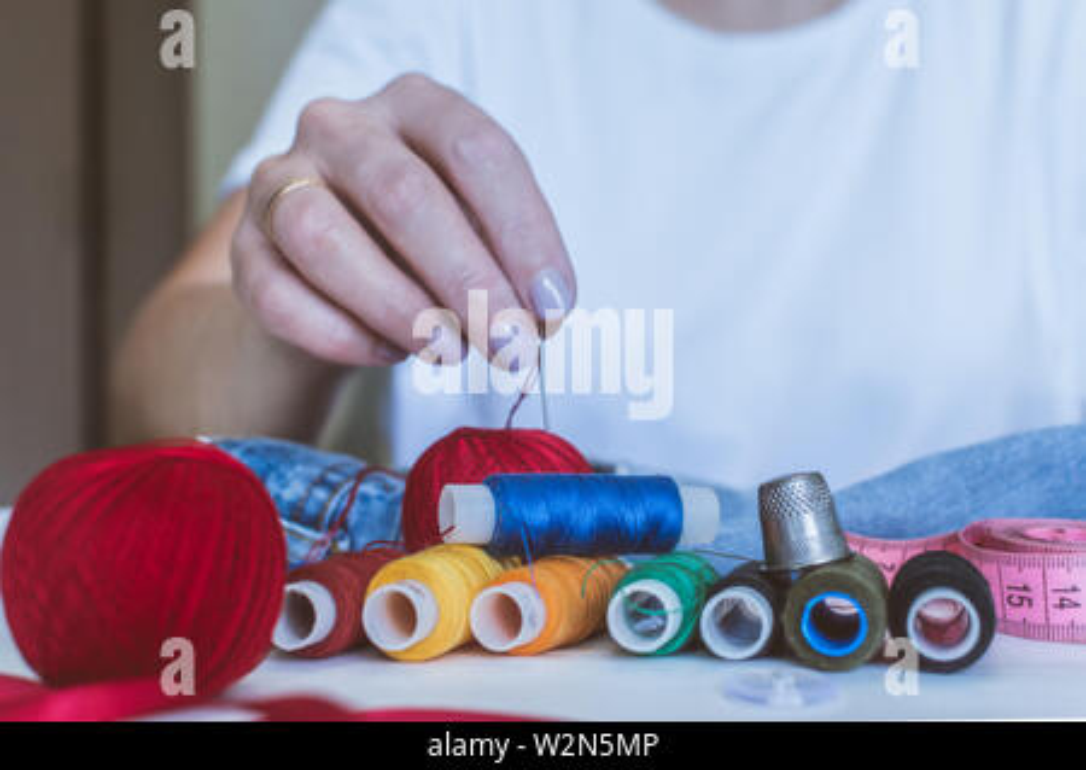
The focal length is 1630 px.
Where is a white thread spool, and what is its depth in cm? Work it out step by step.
Position in the image: (481, 515)
Opposite edges: (438, 515), (717, 515)
Size in the image = 717 − 438 = 279 px
True size ≈ 5.9 cm
Distance = focal length × true size / size in the image = 1630 × 5.9 / 279 = 34.5 cm
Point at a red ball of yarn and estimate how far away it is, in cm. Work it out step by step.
Position in the image: (476, 467)
Opposite edges: (404, 500), (561, 438)
Size in the image = √((561 − 404)² + (500 − 438)²) = 169 px
True size ≈ 3.8 cm
Distance = focal length × true size / size in the image = 1630 × 3.8 / 169 = 36.7 cm
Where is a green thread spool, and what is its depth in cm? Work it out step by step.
Position in the image: (836, 614)
Opposite edges: (807, 662), (870, 561)
Size in the image = √((870 − 807)² + (662 − 561)²) = 119 px
True size ≈ 2.3 cm
Distance = focal length × true size / size in the image = 1630 × 2.3 / 119 = 31.5 cm
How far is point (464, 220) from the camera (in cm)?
38.4
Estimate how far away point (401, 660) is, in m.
0.328
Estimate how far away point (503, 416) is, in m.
0.410
